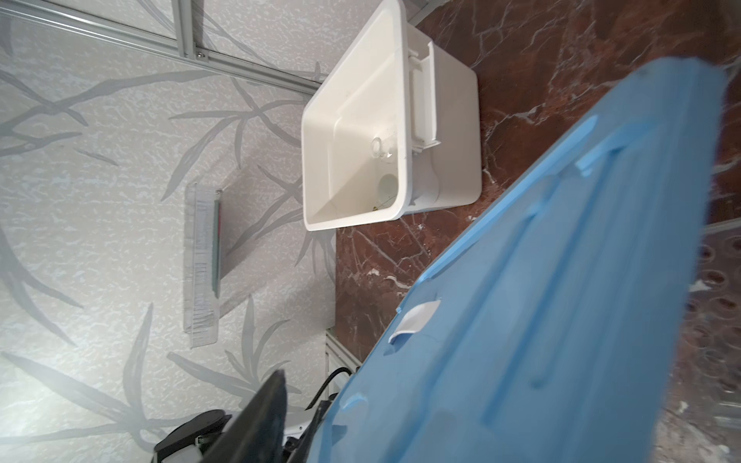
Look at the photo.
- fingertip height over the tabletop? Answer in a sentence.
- The tips are 30.7 cm up.
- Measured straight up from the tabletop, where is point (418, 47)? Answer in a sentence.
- Its height is 14.9 cm.
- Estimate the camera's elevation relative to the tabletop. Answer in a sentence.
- It's 35.4 cm up.
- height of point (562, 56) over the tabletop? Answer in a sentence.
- Its height is 0.0 cm.
